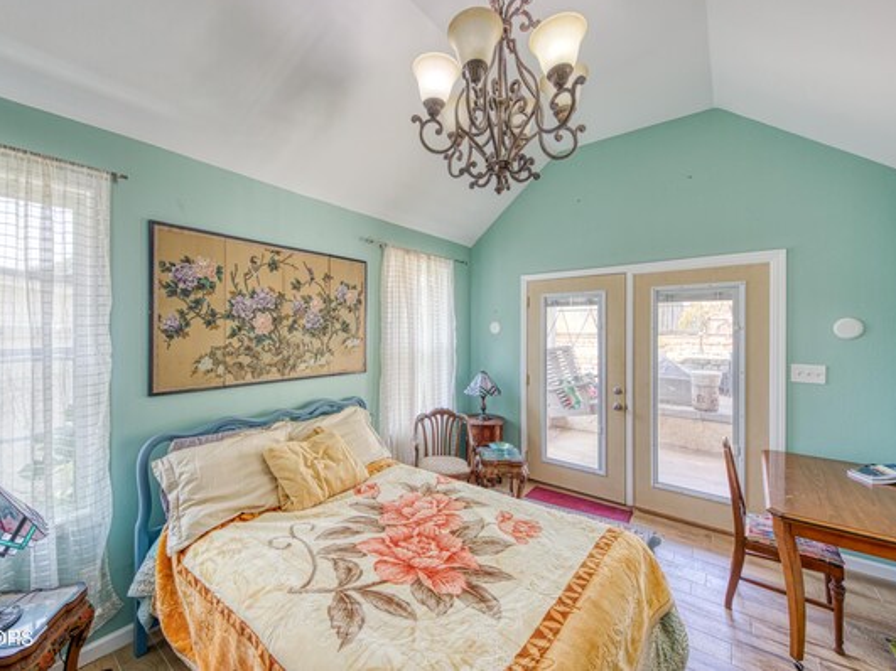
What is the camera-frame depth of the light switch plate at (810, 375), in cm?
265.4
